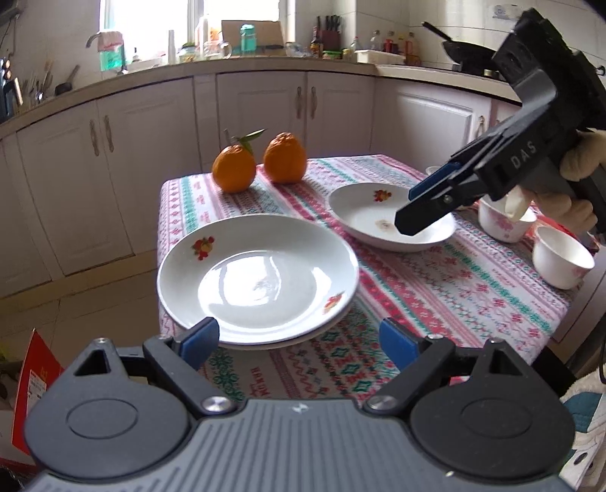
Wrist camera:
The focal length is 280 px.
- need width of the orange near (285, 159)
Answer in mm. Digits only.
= 77
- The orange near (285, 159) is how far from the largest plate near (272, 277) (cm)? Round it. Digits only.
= 27
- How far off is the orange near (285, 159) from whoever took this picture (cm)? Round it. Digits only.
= 47
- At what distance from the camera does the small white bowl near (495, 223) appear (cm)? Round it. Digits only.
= 35
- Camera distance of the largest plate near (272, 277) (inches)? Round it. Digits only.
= 11
